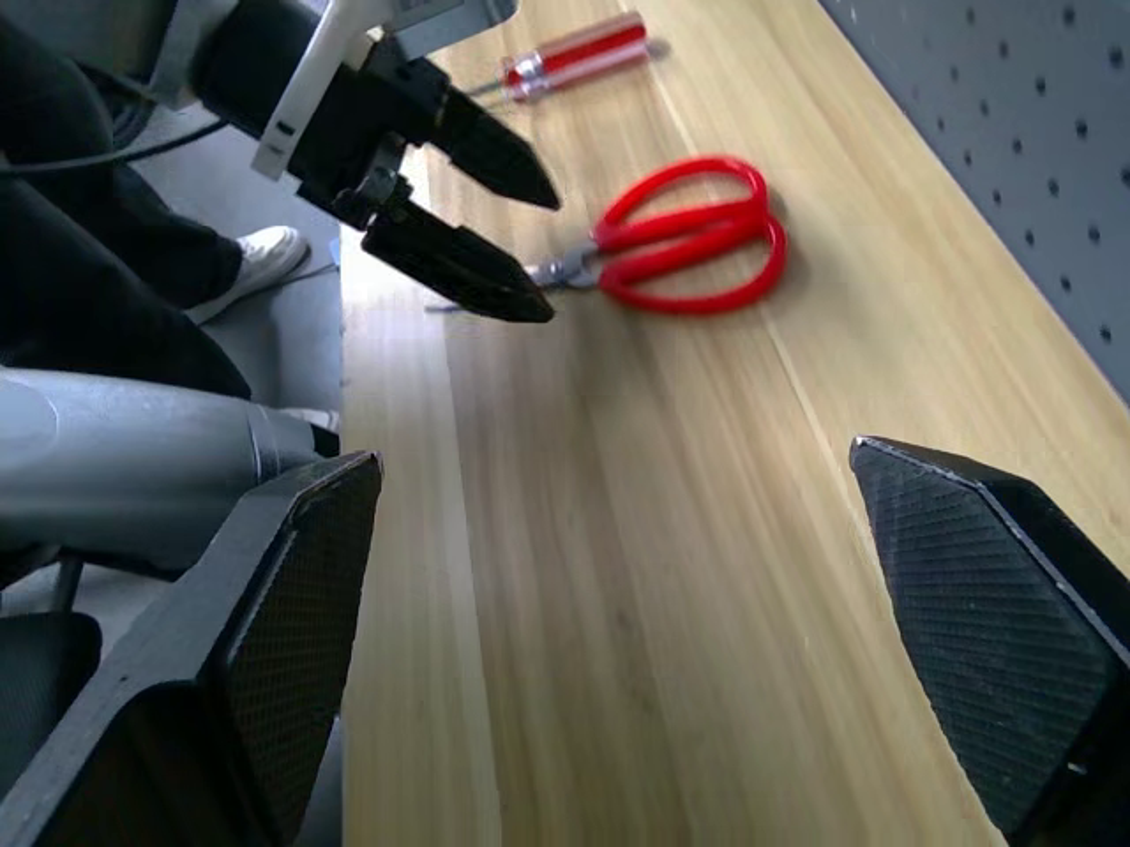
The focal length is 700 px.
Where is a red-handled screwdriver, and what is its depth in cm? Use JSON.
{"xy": [602, 48], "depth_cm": 40.1}
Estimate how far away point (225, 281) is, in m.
1.33
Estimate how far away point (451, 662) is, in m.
0.25
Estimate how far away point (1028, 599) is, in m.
0.07
